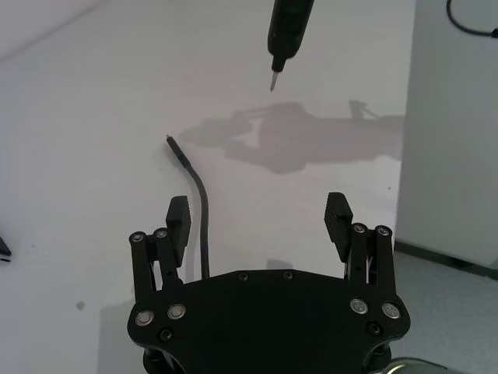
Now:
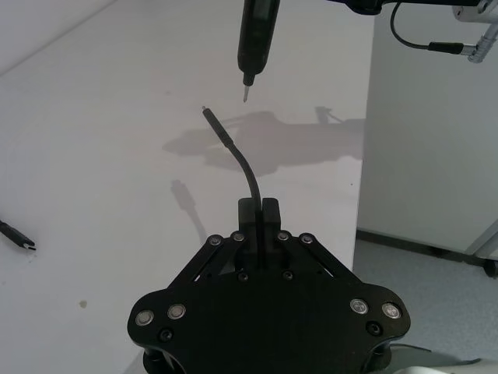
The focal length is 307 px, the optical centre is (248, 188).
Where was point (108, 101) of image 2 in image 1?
[125, 85]
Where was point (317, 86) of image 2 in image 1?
[351, 79]
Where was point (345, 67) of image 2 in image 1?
[383, 59]
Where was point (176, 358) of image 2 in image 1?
on the gripper
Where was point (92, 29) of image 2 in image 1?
[114, 12]
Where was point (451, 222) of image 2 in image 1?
[477, 234]
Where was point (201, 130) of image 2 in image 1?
[225, 120]
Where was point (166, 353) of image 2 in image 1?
on the gripper
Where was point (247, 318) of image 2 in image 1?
on the gripper
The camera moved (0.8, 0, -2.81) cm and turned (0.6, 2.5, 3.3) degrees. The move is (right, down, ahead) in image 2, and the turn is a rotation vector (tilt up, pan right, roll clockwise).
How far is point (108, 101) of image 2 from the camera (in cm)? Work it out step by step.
Match in image 1: (125, 85)
Lens distortion: small
Without the rotation = (125, 85) rotated by (-0.6, -2.5, -3.3) degrees = (104, 94)
Disparity in y = 94 - 101 = -7 px, too small to triangulate
Depth: about 37.1 cm
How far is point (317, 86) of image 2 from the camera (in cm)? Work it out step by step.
Match in image 1: (351, 79)
Lens distortion: small
Without the rotation = (351, 79) rotated by (-0.6, -2.5, -3.3) degrees = (330, 79)
Disparity in x = 330 - 317 = 13 px
Pixels from centre = 330 - 248 = 82 px
Depth = (focal length * move right - pixels from centre * move ahead) / disparity = (307 * 0.8 - 82 * (-2.81)) / 13 = (245.6 - (-230.42)) / 13 = 476.02 / 13 = 36.6 cm
